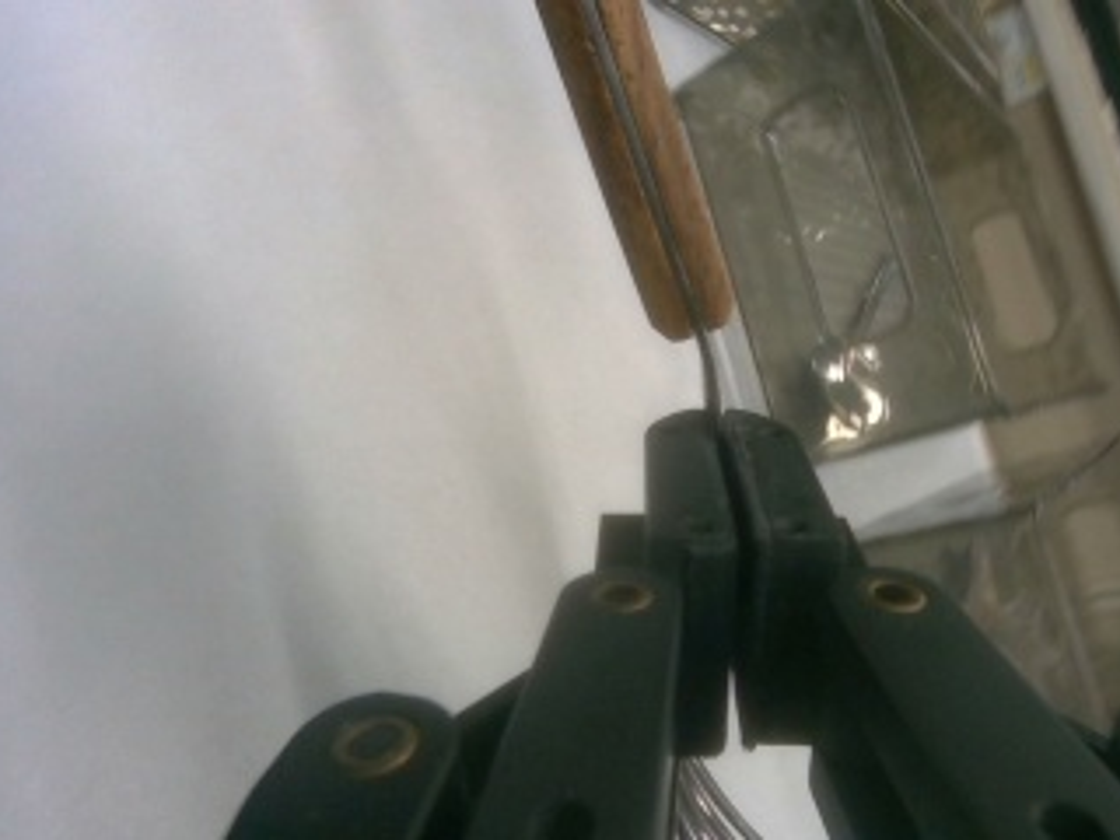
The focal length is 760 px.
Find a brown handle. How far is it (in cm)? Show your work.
Pixel: (624, 148)
Edge pixels: (595, 174), (684, 145)
Apparent span = √((684 − 595)² + (174 − 145)²) = 94 px
Physical span ≈ 1.3 cm
Depth = focal length × physical span / apparent span = 760 × 1.3 / 94 = 10.5 cm
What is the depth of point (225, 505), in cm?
12.3
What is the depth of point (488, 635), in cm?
15.6
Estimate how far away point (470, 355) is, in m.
0.173
